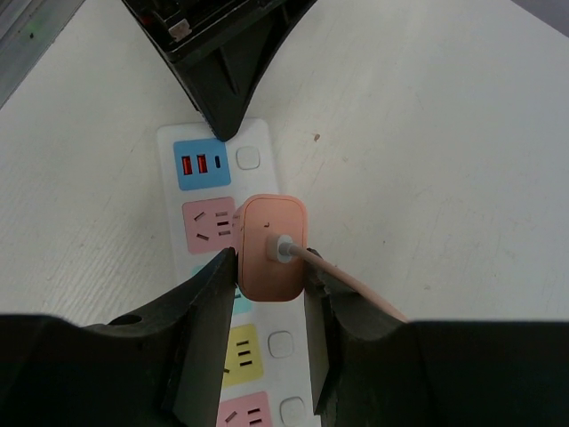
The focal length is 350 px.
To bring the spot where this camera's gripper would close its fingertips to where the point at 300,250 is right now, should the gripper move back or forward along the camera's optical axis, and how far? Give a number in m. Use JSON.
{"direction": "back", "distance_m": 0.022}

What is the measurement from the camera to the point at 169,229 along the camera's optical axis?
21.9 centimetres

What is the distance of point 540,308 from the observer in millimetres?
306

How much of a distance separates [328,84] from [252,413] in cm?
25.6

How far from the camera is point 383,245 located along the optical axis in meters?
0.284

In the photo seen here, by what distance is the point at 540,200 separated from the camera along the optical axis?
0.327 meters

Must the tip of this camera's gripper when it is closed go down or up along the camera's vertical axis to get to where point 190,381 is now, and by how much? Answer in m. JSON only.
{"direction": "down", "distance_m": 0.021}

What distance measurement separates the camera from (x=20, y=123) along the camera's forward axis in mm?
239

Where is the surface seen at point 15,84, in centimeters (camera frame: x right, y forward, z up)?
(-19.2, 24.6, 9.6)

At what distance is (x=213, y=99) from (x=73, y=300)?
0.524 ft

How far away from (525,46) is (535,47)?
1.2 centimetres

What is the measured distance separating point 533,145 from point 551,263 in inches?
4.52

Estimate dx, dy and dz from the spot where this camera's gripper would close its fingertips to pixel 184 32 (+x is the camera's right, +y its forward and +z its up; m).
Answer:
(-0.037, 0.000, 0.097)

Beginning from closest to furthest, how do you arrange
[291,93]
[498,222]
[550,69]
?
[291,93] < [498,222] < [550,69]

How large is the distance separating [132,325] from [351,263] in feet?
0.732

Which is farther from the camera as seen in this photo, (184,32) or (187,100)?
(187,100)

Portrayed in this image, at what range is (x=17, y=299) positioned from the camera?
0.221 metres

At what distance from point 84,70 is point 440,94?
11.85 inches

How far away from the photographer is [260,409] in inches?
8.35

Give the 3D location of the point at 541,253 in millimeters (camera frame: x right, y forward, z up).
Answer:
(237, 317, -32)

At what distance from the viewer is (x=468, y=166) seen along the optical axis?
1.035 feet

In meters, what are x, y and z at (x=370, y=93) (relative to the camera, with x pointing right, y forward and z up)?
(0.075, 0.306, 0.110)

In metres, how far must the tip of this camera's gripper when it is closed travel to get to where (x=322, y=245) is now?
0.128

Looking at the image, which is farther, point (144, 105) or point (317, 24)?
point (317, 24)

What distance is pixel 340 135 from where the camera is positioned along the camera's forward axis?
0.292m

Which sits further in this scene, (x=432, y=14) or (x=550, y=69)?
(x=550, y=69)

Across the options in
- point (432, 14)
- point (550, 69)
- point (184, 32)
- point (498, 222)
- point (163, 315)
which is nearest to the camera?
point (163, 315)
